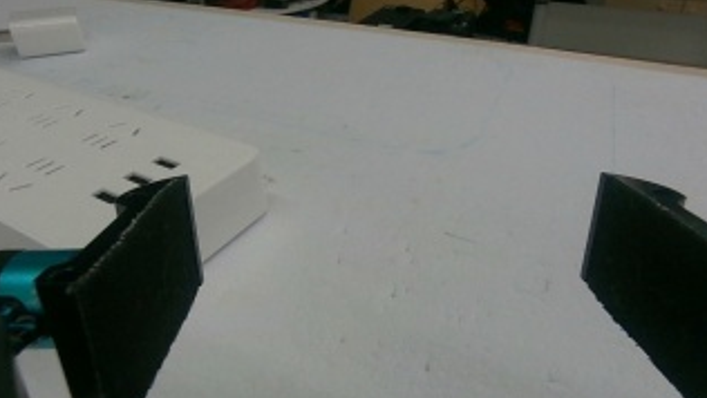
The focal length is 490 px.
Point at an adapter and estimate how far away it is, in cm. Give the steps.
Location: (48, 34)
Opposite edges: (37, 12), (40, 55)
Size in pixels = √((40 − 37)² + (55 − 12)²) = 43 px
Actual size ≈ 3.2 cm
Distance from the camera = focal length × actual size ÷ size in pixels = 490 × 3.2 ÷ 43 = 36.5 cm
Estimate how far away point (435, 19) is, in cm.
172.7
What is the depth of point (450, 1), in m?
2.172
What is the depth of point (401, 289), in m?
0.181
